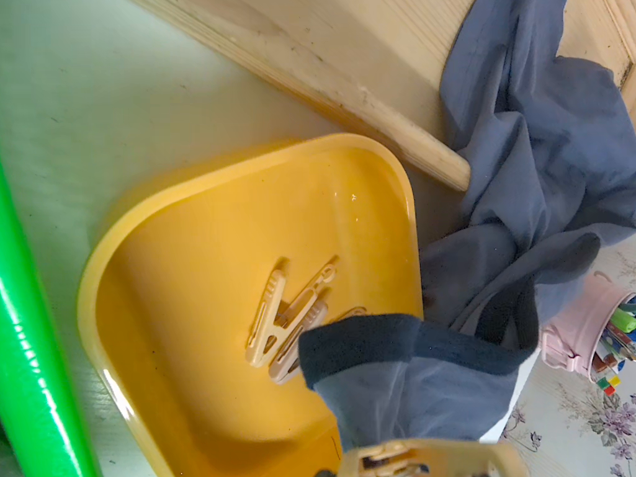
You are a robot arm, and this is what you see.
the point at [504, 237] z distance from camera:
28.2 cm
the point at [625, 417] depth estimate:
50.4 cm
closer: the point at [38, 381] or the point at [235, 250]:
the point at [38, 381]
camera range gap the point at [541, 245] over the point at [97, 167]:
4.5 cm
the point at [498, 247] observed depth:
28.0 cm
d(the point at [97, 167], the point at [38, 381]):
11.1 cm
